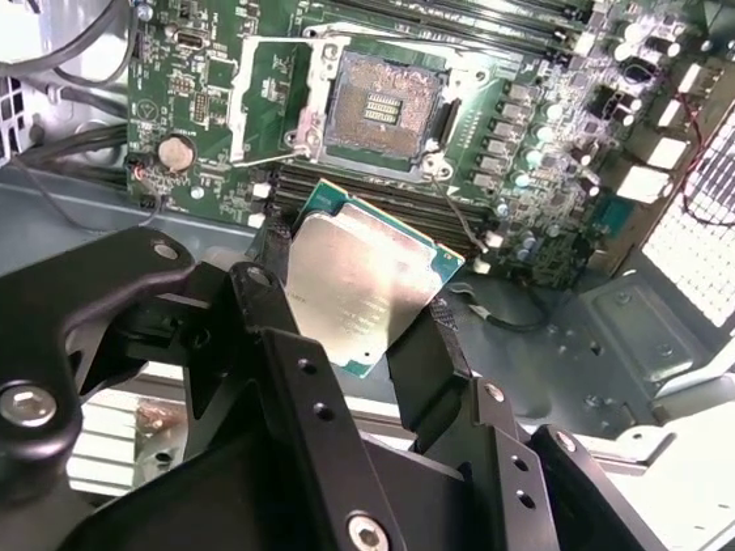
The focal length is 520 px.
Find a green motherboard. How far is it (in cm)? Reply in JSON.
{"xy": [509, 111], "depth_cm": 28.7}
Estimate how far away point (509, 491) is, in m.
0.087
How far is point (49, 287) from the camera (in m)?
0.083
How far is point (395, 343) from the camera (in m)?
0.160
